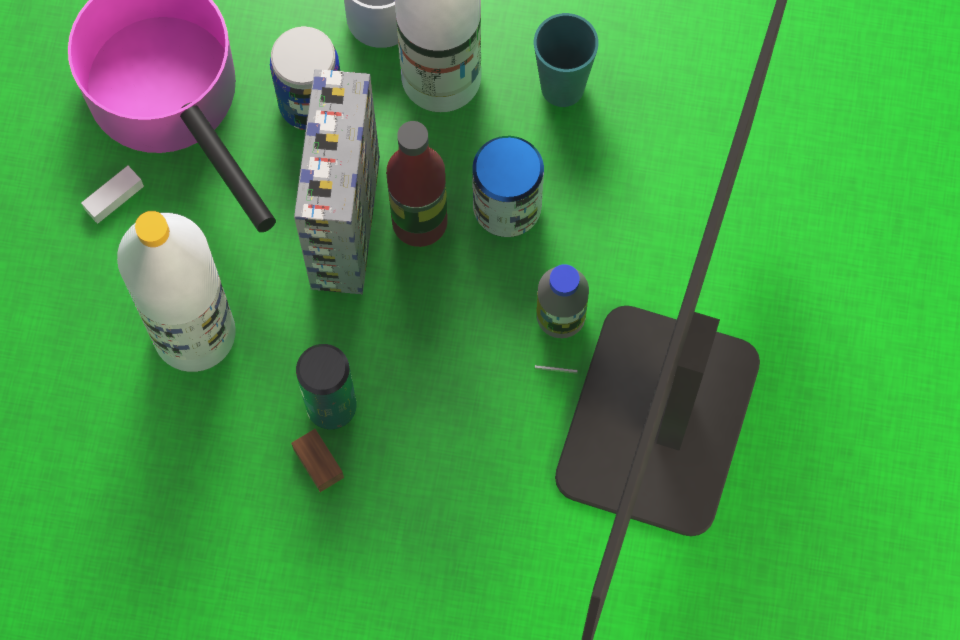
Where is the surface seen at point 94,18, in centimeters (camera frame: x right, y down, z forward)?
(-41.6, -32.6, 236.7)

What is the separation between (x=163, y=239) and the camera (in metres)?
2.028

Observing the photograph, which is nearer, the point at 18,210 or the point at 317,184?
the point at 317,184

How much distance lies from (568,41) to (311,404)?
0.491m

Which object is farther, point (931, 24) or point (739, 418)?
point (931, 24)

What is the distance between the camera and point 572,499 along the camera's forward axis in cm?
225.3

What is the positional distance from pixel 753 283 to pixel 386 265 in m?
0.392

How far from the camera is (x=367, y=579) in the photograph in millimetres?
2234

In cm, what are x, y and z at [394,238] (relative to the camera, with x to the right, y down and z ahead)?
(-9.2, -8.7, 235.2)

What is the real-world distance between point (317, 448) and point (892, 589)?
604 millimetres

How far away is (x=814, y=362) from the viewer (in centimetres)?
230.6

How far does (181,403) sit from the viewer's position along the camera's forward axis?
2.294 meters

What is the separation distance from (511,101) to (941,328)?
524 mm

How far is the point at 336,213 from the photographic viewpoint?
213.3cm

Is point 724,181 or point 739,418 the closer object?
point 724,181

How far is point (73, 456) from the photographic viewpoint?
7.469 feet

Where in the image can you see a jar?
(299,70)

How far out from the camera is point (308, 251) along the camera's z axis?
2.221 m
